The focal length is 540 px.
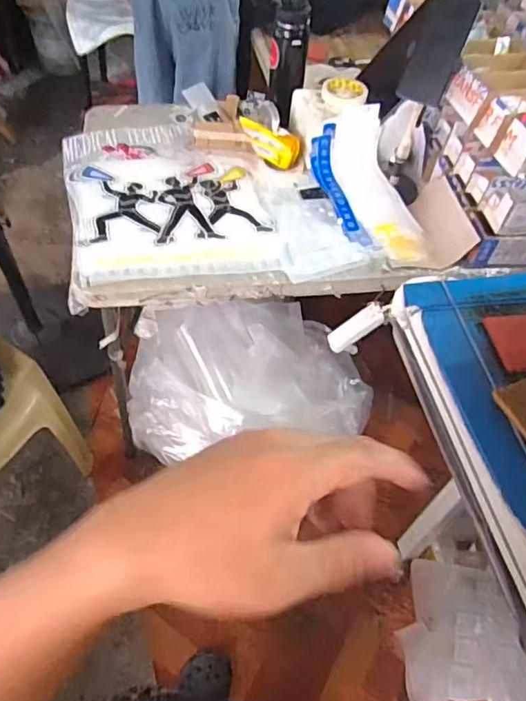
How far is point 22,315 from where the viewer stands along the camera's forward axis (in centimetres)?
175.3

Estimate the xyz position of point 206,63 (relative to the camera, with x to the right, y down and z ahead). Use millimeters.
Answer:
(-176, -903, 1655)

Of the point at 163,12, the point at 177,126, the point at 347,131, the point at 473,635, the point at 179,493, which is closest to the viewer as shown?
the point at 179,493

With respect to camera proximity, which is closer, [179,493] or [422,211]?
[179,493]

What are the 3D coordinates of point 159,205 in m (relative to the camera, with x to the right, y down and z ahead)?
(-0.207, -0.290, 1.065)

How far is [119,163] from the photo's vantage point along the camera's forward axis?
3.773 feet

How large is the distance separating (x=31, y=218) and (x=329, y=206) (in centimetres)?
174.7

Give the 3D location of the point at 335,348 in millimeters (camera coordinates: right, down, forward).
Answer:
(149, -5, 1108)

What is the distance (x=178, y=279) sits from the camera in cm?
95.9

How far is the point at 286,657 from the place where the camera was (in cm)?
131.4

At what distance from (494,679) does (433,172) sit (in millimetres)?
968

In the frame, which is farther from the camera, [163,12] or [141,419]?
[163,12]

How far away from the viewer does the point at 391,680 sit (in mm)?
1272

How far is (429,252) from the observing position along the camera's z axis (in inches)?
42.49

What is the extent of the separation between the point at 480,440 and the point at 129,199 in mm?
802

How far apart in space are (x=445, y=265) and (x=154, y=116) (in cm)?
76.2

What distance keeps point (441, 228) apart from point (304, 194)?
290mm

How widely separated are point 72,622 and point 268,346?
1.006 m

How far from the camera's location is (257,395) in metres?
1.199

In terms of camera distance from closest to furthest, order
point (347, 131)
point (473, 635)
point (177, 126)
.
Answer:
point (473, 635), point (347, 131), point (177, 126)

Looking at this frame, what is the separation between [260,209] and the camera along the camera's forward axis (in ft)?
3.541

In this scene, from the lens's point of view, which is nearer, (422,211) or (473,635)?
(473,635)

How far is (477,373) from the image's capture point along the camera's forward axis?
629mm
